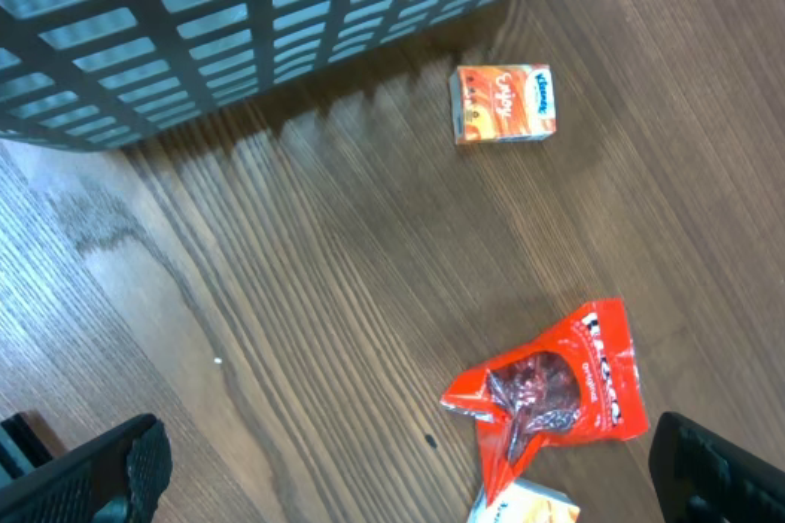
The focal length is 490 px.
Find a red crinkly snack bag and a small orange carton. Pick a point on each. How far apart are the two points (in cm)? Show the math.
Red crinkly snack bag: pixel (550, 395), depth: about 34.3 cm
Small orange carton: pixel (504, 97), depth: about 35.1 cm
Offset in the image plane: about 21.7 cm
Depth offset = 35.1 - 34.3 = 0.8 cm
Straight-line distance = sqrt(offset in the image plane^2 + depth offset^2) = sqrt(21.7^2 + 0.8^2) = 21.7 cm
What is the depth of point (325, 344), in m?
0.352
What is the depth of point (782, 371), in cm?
44.1
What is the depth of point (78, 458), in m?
0.074
